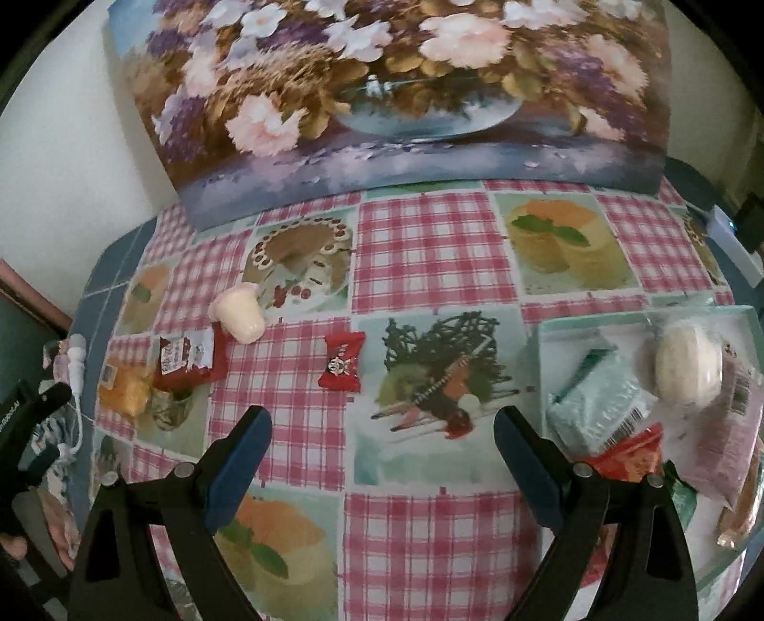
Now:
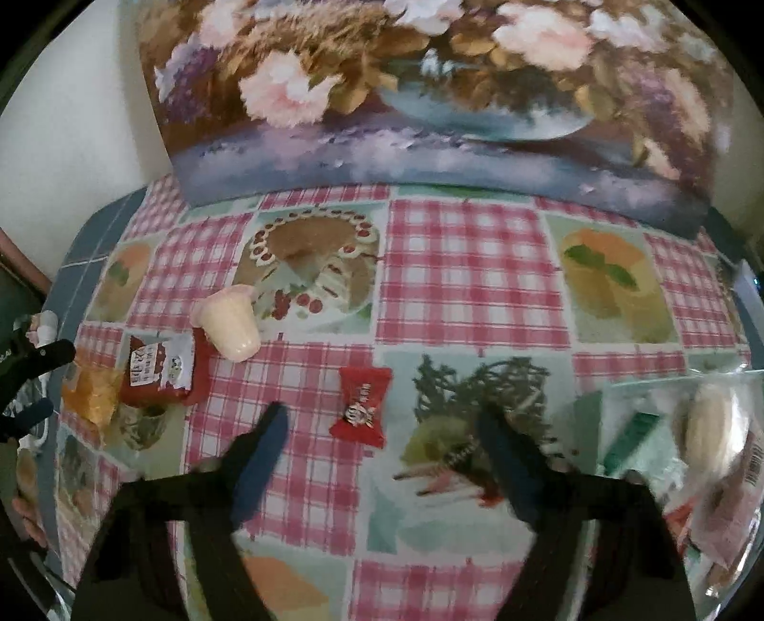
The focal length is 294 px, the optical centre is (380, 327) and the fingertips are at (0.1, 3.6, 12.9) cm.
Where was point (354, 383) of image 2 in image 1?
[336, 345]
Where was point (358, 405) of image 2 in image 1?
[337, 359]
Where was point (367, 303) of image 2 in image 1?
[344, 285]
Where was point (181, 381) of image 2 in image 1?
[204, 362]
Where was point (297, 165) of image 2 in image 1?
[283, 186]
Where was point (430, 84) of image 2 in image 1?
[376, 103]
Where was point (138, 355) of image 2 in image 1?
[167, 350]
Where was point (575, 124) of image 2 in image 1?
[507, 110]
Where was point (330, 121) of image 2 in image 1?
[303, 146]
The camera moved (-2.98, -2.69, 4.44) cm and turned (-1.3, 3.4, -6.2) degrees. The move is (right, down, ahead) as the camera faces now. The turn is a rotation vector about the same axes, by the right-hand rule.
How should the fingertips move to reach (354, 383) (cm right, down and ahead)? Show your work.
Same point in image 1: (336, 345)
Lens distortion: small
Corrected for the turn = (336, 345) rotated by (1.3, -3.4, 6.2) degrees = (317, 333)
Shift in y = 333 - 383 = -50 px
Pixels from centre = 333 - 327 = 6 px
Depth = (focal length × move down - pixels from centre × move ahead) / shift = (294 × (-2.69) - 6 × 4.44) / (-50) = (-790.86 - 26.64) / (-50) = -817.5 / (-50) = 16.4 cm
Right of the camera = (x - centre x) × depth / focal length = (354 - 380) × 16.4 / 294 = -1.5 cm
Down from the camera = (y - centre y) × depth / focal length = (383 - 327) × 16.4 / 294 = 3.1 cm
Offset = (right, down, depth) - fingertips = (-1.5, 3.1, 16.4) - (0.1, 3.6, 12.9) = (-1.6, -0.5, 3.5) cm
Would the fingertips close on that exact spot? no
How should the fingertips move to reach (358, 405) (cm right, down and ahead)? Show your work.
Same point in image 1: (337, 359)
Lens distortion: small
Corrected for the turn = (337, 359) rotated by (1.3, -3.4, 6.2) degrees = (316, 347)
Shift in y = 347 - 405 = -58 px
Pixels from centre = 347 - 327 = 20 px
Depth = (focal length × move down - pixels from centre × move ahead) / shift = (294 × (-2.69) - 20 × 4.44) / (-58) = (-790.86 - 88.8) / (-58) = -879.66 / (-58) = 15.2 cm
Right of the camera = (x - centre x) × depth / focal length = (358 - 380) × 15.2 / 294 = -1.1 cm
Down from the camera = (y - centre y) × depth / focal length = (405 - 327) × 15.2 / 294 = 4.0 cm
Offset = (right, down, depth) - fingertips = (-1.1, 4.0, 15.2) - (0.1, 3.6, 12.9) = (-1.2, 0.4, 2.3) cm
Would the fingertips close on that exact spot? no
